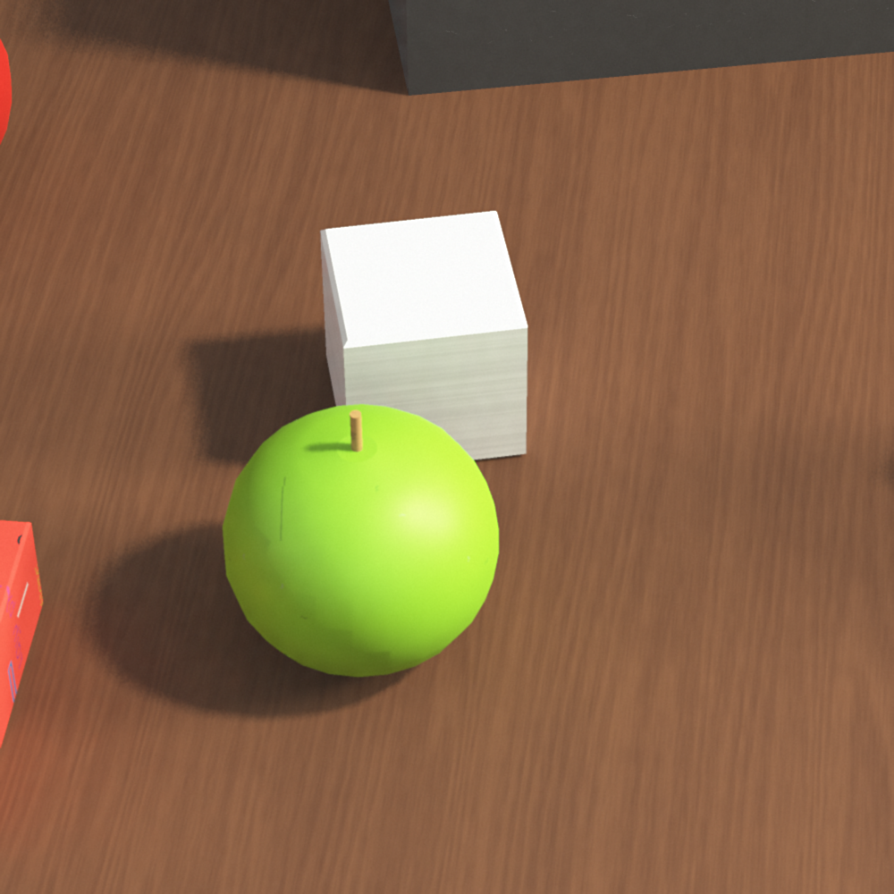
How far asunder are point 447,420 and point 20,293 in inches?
5.12

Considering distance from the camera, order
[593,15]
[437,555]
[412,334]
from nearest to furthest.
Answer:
[437,555]
[412,334]
[593,15]

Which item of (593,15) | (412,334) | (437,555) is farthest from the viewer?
(593,15)

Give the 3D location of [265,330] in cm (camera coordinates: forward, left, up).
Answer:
(75.1, 4.6, 3.0)

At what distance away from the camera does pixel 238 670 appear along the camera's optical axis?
66.7 centimetres

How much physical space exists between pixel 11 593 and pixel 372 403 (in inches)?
3.97

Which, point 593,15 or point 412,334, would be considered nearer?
point 412,334

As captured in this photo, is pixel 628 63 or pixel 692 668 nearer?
pixel 692 668

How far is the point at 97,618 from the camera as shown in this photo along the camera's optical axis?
0.679m

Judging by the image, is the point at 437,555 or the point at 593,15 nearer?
the point at 437,555

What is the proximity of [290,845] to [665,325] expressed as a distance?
0.190 metres

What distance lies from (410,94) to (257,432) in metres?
0.142

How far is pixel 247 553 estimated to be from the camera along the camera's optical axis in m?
0.638

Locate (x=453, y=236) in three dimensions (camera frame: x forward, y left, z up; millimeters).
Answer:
(709, -2, 51)

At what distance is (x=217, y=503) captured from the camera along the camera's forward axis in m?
0.706

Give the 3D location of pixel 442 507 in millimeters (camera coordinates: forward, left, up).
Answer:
(634, 1, -13)

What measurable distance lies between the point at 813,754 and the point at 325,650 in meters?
0.110

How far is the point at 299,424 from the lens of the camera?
2.131 feet

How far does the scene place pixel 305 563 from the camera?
0.628 metres

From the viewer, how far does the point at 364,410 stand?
65.0cm

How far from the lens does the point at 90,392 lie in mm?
735

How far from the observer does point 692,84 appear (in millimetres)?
825

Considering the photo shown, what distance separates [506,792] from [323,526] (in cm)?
7.2
